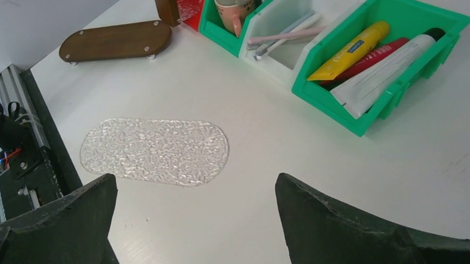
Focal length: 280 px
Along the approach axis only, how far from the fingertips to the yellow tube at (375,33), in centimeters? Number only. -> 29.9
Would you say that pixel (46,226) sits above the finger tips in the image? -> no
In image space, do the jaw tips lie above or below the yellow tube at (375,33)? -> below
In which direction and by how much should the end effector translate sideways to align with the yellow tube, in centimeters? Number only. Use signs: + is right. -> 25.8
